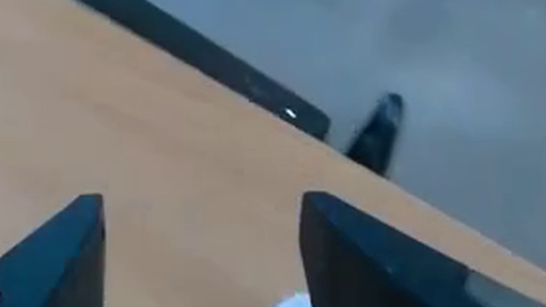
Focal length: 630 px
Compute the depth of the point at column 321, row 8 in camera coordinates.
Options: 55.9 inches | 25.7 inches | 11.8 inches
55.9 inches
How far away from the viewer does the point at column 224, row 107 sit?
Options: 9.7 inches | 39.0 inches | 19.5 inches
9.7 inches
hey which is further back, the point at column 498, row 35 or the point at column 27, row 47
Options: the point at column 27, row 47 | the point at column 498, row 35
the point at column 498, row 35
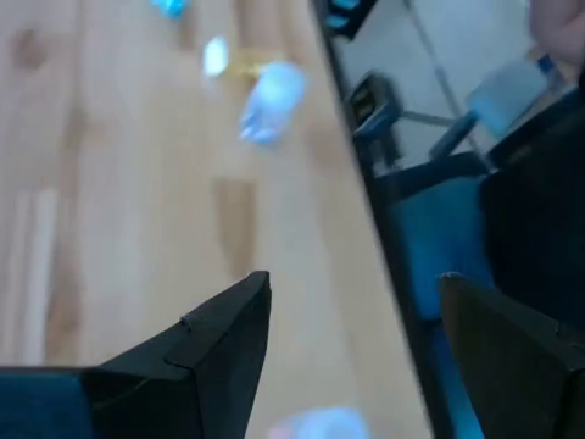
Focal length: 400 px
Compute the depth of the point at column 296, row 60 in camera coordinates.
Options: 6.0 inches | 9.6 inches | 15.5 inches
15.5 inches
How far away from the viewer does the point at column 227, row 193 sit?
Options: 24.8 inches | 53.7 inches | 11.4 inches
11.4 inches
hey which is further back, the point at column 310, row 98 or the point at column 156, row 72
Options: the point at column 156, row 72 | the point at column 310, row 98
the point at column 310, row 98
